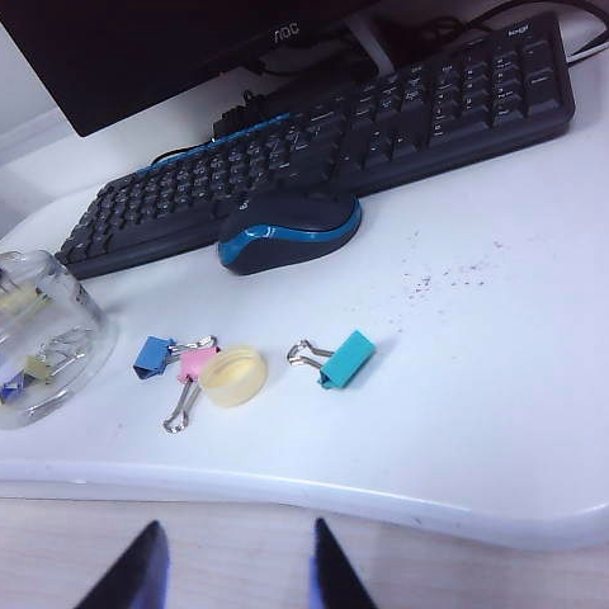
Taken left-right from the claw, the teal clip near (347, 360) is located 2.8 cm to the right.
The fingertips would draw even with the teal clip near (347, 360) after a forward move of 13.8 cm.
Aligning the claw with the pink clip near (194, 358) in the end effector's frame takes 5.0 cm to the left and 10.6 cm down.
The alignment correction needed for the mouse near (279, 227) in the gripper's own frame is 0.7 cm to the left and 6.1 cm down.
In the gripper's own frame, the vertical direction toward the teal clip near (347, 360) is down.
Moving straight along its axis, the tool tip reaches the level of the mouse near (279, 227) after 25.6 cm.
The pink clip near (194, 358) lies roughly 21.9 cm from the fingertips.
